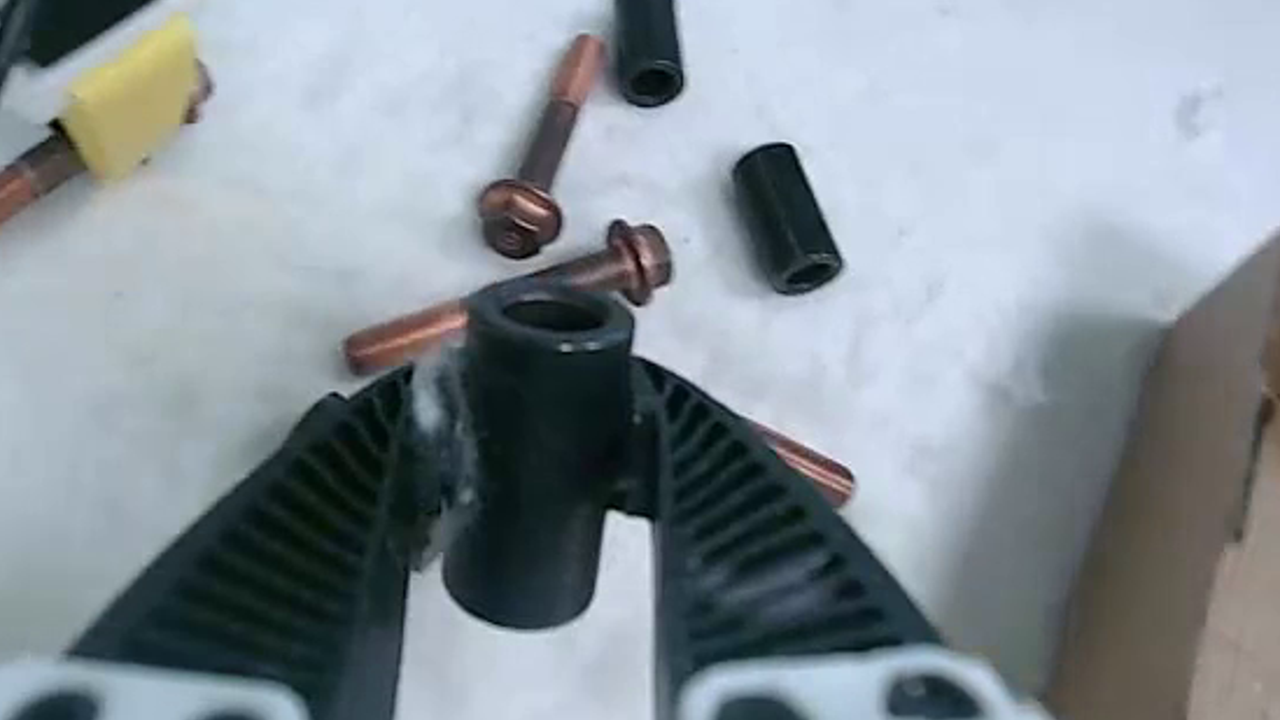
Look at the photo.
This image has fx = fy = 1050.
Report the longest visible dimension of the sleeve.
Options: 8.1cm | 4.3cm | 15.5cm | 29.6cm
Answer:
4.3cm
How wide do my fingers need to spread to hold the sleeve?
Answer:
2.1cm
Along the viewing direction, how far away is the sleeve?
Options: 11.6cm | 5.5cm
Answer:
11.6cm
